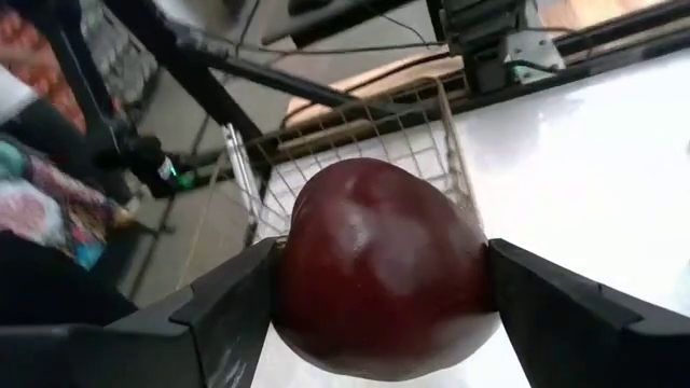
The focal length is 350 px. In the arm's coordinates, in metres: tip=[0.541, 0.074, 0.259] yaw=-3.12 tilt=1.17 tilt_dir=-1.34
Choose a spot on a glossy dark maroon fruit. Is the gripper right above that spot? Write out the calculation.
Glossy dark maroon fruit: pixel (380, 267)
Going straight down, the gripper lands at: (380, 254)
Offset right in the image: about 0.006 m
Offset up in the image: about -0.016 m
Image right, in the arm's axes = (cos(yaw), sin(yaw)) = (cos(-3.12), sin(-3.12)) = (-1.000, -0.022)
Image up, in the arm's axes = (-sin(yaw), cos(yaw)) = (0.022, -1.000)
Move = offset right * image right + offset up * image up = 0.006 * (-1.000, -0.022) + (-0.016) * (0.022, -1.000) = (-0.006, 0.016) m
New position = tip + move = (0.541, 0.074) + (-0.006, 0.016) = (0.535, 0.090) m
Distance to move = sqrt((-0.006)^2 + 0.016^2) = 0.017 m
Lined up (within 0.02 m)? 0.017 < 0.02, so yes
